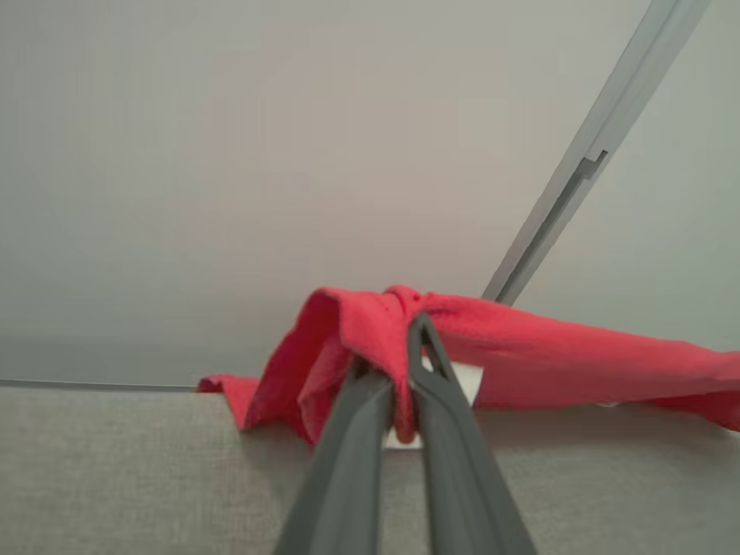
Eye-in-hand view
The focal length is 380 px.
The depth of point column 18, row 269 is 38.0 cm.
Point column 648, row 189 has a depth from the camera of 47.5 cm.
From the camera's viewpoint, the farther of point column 479, row 175 and point column 186, row 51 is point column 479, row 175.
From the viewpoint of this photo, point column 599, row 168 is 44.5 cm away.
